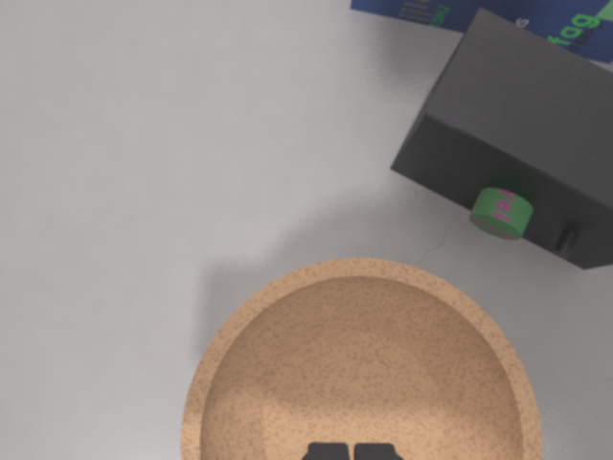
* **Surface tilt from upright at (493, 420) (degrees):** 38
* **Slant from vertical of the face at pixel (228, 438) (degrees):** 42
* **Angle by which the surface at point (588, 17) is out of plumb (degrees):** 0
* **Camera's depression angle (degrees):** 79
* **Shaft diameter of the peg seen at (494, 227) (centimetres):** 1.5
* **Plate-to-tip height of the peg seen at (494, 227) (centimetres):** 0.8
